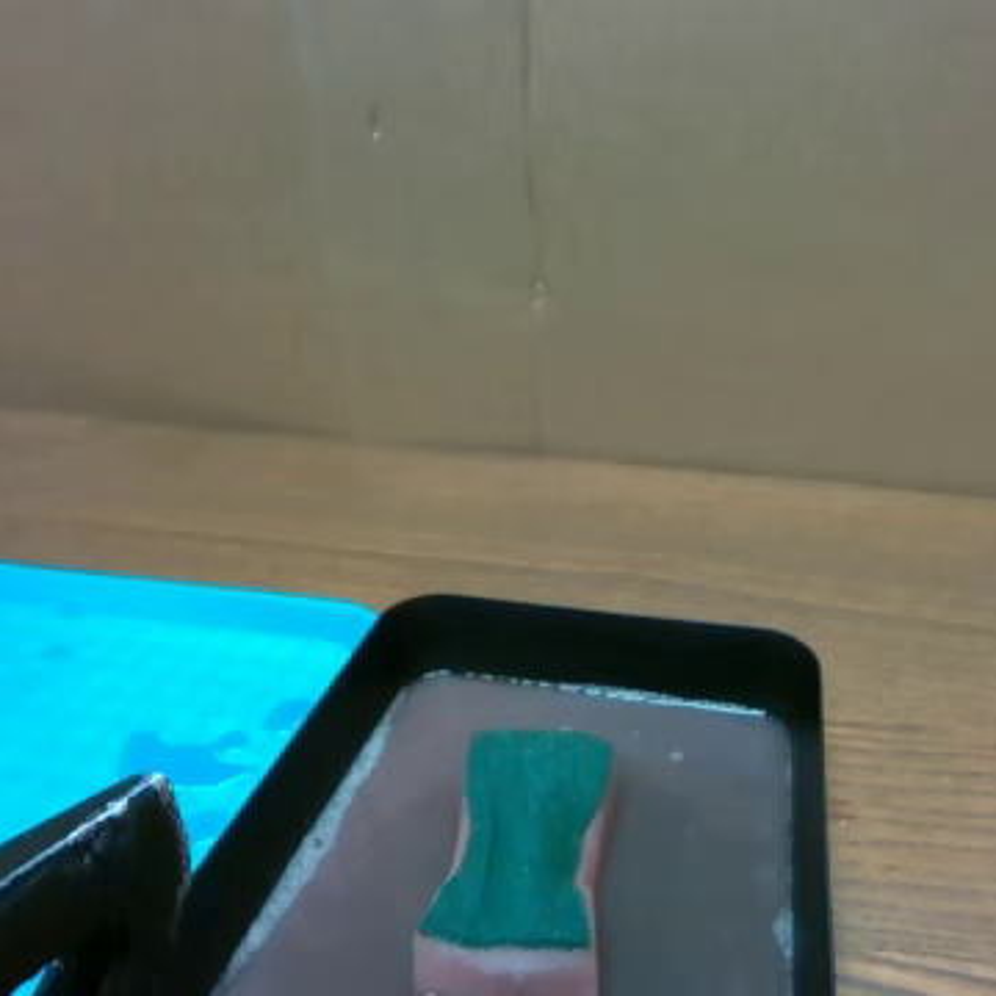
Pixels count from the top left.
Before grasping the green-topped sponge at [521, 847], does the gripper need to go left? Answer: Yes
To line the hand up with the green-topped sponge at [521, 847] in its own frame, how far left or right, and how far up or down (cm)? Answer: To center the green-topped sponge at [521, 847] on the tool axis, the gripper moves 2.9 centimetres to the left and 15.2 centimetres down.
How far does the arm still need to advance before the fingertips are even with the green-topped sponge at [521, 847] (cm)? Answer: Ignoring sideways offset, the green-topped sponge at [521, 847] is ahead of the fingertips along the approach axis by 14.3 centimetres.
